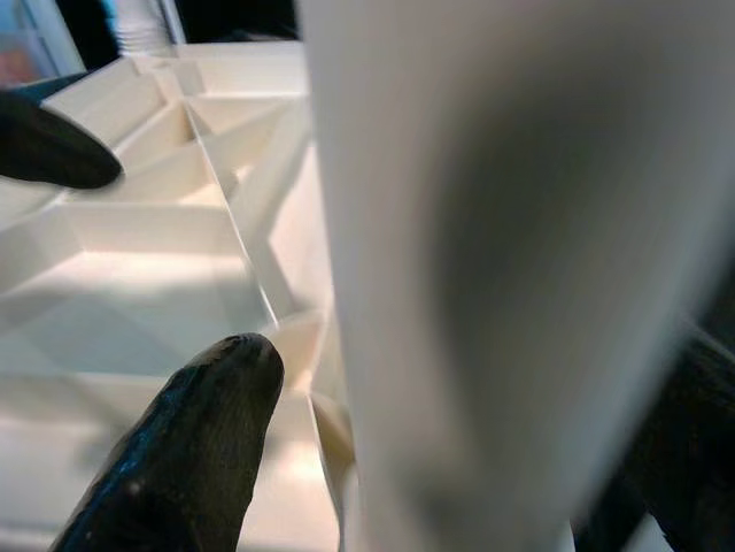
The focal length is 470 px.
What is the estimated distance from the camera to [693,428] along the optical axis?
6.6cm

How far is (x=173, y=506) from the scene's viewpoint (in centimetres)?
6.1

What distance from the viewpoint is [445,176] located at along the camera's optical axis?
0.063 meters

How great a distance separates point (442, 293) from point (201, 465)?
0.042m

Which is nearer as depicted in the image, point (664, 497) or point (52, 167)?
point (664, 497)

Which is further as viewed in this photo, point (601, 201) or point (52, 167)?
point (52, 167)

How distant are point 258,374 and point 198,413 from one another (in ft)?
0.052

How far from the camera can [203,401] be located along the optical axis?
2.75 inches

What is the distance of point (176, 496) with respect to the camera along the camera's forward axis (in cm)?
6.1

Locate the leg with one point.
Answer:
(517, 265)

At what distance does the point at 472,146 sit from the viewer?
5.9 centimetres

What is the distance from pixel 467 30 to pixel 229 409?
0.207 feet

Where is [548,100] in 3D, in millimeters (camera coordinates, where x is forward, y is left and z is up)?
(52, -20, 19)

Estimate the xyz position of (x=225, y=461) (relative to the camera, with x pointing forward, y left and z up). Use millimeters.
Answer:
(71, 22, -29)

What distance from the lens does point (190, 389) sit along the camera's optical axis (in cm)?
7.2

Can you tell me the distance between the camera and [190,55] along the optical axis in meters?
0.378
